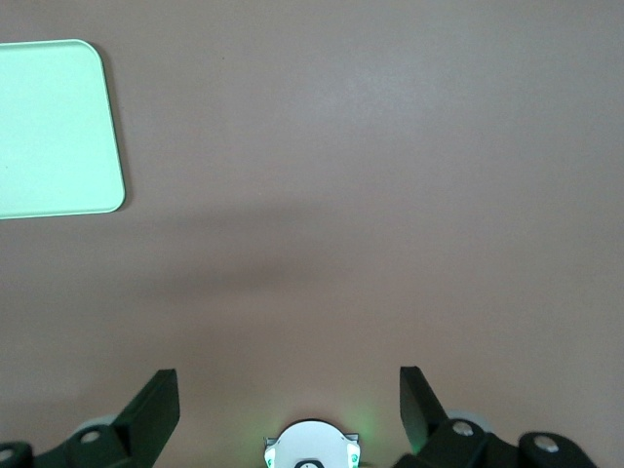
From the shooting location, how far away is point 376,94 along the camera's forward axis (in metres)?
0.585

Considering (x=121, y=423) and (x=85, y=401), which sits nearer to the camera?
(x=121, y=423)

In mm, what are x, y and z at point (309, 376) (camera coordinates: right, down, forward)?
(-9, 265, 707)

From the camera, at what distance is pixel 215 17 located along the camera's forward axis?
1.841 ft

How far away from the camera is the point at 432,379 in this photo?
706 mm

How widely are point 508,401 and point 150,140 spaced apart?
797mm

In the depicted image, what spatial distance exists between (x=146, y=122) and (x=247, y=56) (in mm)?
191

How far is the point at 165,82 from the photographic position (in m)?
0.584

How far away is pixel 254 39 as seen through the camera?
568 mm

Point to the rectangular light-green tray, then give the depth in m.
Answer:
(54,128), 0.601 m

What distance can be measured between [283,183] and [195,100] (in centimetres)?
18.8

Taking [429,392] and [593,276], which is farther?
[593,276]

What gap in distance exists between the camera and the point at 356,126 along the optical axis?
0.597m

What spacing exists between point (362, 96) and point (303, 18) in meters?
0.143

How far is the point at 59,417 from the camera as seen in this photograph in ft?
2.410

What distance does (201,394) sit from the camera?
719 mm

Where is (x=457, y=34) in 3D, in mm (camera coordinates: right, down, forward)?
(216, -303, 563)

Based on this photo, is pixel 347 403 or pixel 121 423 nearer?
pixel 121 423
